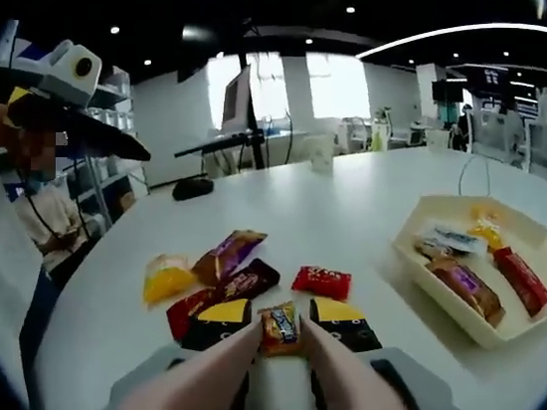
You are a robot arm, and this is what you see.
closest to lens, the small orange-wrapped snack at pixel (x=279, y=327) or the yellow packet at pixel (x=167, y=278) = small orange-wrapped snack
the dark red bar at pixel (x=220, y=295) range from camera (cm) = 14.4
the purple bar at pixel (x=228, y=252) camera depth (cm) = 18.8
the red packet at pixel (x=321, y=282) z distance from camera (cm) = 14.5
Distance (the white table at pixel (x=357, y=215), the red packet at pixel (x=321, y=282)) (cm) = 14.1
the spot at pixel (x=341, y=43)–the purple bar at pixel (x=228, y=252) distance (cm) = 575.0
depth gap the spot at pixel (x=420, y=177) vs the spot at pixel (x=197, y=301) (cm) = 22.2
